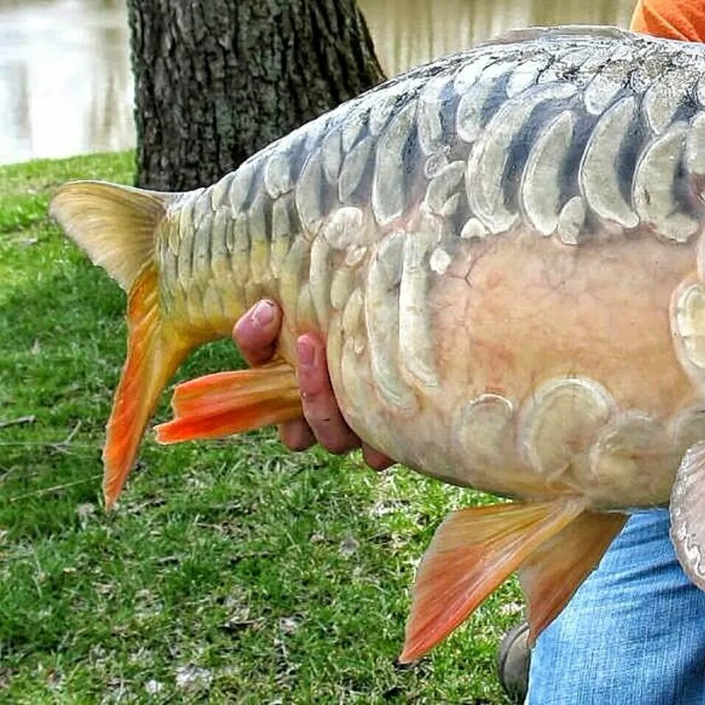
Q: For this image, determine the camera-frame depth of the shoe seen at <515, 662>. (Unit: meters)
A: 1.509 m.
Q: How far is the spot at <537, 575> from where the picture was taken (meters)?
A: 0.991 m.
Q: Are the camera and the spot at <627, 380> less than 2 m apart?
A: Yes.
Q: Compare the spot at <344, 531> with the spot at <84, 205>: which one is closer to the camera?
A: The spot at <84, 205>.
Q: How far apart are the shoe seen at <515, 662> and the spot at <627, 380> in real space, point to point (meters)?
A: 0.641 m.
